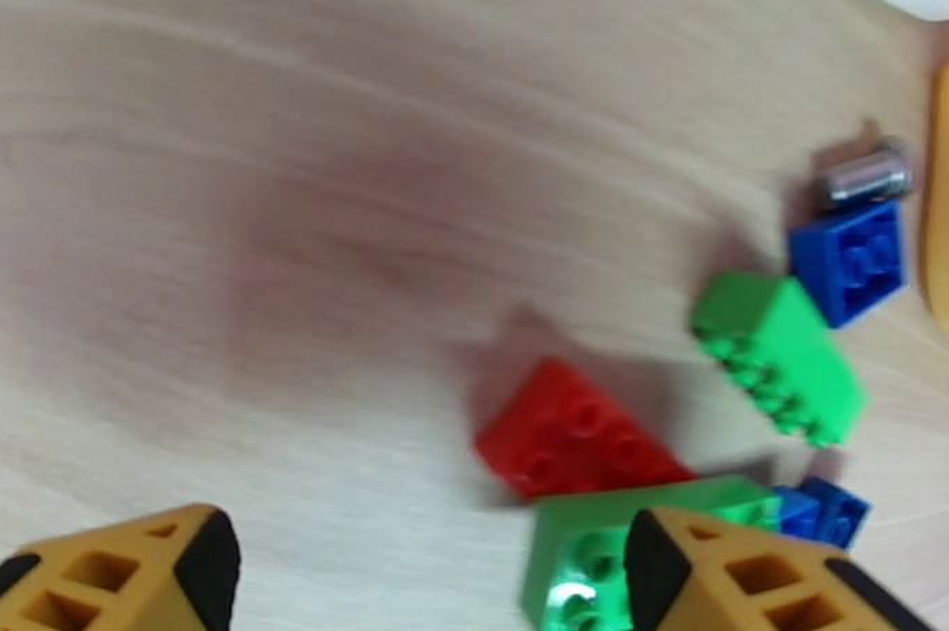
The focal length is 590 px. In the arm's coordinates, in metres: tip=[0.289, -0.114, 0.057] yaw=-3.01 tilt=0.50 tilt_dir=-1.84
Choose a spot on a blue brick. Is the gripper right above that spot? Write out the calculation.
Blue brick: at (847, 256)
Going straight down, the gripper lands at: (391, 445)
Gap right in the picture ≈ 0.140 m
Gap up in the picture ≈ 0.048 m
Picture right, in the arm's axes = (cos(yaw), sin(yaw)) = (cos(-3.01), sin(-3.01)) = (-0.991, -0.131)
Picture up, in the arm's axes = (-sin(yaw), cos(yaw)) = (0.131, -0.991)
Move = gap right × picture right + gap up × picture up = 0.140 × (-0.991, -0.131) + 0.048 × (0.131, -0.991) = (-0.132, -0.066) m
Target = tip + move = (0.289, -0.114) + (-0.132, -0.066) = (0.157, -0.180) m
Distance to move = √((-0.132)² + (-0.066)²) = 0.148 m
Lined up (within 0.02 m)? 0.148 ≥ 0.02, so no
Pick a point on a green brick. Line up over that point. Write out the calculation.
Green brick: at (759, 324)
Going straight down, the gripper lands at: (391, 445)
Gap right in the picture ≈ 0.088 m
Gap up in the picture ≈ 0.031 m
Picture right, in the arm's axes = (cos(yaw), sin(yaw)) = (cos(-3.01), sin(-3.01)) = (-0.991, -0.131)
Picture up, in the arm's axes = (-sin(yaw), cos(yaw)) = (0.131, -0.991)
Move = gap right × picture right + gap up × picture up = 0.088 × (-0.991, -0.131) + 0.031 × (0.131, -0.991) = (-0.083, -0.042) m
Target = tip + move = (0.289, -0.114) + (-0.083, -0.042) = (0.206, -0.156) m
Distance to move = √((-0.083)² + (-0.042)²) = 0.093 m
Lined up already (within 0.02 m)? 0.093 ≥ 0.02, so no
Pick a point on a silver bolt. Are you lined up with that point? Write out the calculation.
Silver bolt: at (874, 177)
Going straight down, the gripper lands at: (391, 445)
Gap right in the picture ≈ 0.164 m
Gap up in the picture ≈ 0.075 m
Picture right, in the arm's axes = (cos(yaw), sin(yaw)) = (cos(-3.01), sin(-3.01)) = (-0.991, -0.131)
Picture up, in the arm's axes = (-sin(yaw), cos(yaw)) = (0.131, -0.991)
Move = gap right × picture right + gap up × picture up = 0.164 × (-0.991, -0.131) + 0.075 × (0.131, -0.991) = (-0.153, -0.096) m
Target = tip + move = (0.289, -0.114) + (-0.153, -0.096) = (0.136, -0.210) m
Distance to move = √((-0.153)² + (-0.096)²) = 0.181 m
Lined up (within 0.02 m)? 0.181 ≥ 0.02, so no
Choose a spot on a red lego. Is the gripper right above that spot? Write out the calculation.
Red lego: at (563, 437)
Going straight down, the gripper lands at: (391, 445)
Gap right in the picture ≈ 0.037 m
Gap up in the picture ≈ 0.005 m
Picture right, in the arm's axes = (cos(yaw), sin(yaw)) = (cos(-3.01), sin(-3.01)) = (-0.991, -0.131)
Picture up, in the arm's axes = (-sin(yaw), cos(yaw)) = (0.131, -0.991)
Move = gap right × picture right + gap up × picture up = 0.037 × (-0.991, -0.131) + 0.005 × (0.131, -0.991) = (-0.036, -0.010) m
Target = tip + move = (0.289, -0.114) + (-0.036, -0.010) = (0.253, -0.124) m
Distance to move = √((-0.036)² + (-0.010)²) = 0.037 m
Lined up (within 0.02 m)? 0.037 ≥ 0.02, so no
